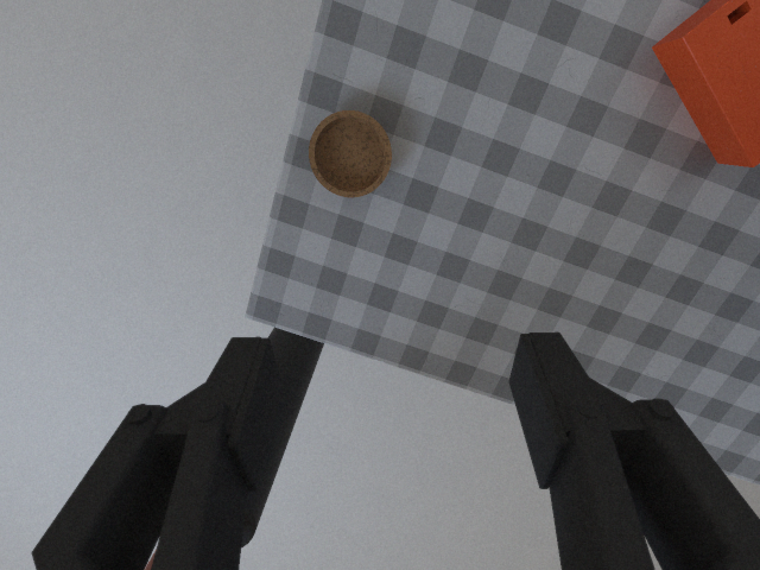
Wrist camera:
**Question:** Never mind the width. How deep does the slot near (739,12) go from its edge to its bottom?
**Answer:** 1.0 centimetres

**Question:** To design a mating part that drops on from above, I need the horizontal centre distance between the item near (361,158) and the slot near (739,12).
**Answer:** 21.9 centimetres

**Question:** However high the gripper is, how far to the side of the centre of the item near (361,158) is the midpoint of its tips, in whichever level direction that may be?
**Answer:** 5.5 centimetres

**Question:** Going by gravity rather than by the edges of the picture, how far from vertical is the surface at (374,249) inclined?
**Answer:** 90°

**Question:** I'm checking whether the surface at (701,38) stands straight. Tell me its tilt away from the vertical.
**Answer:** 90°

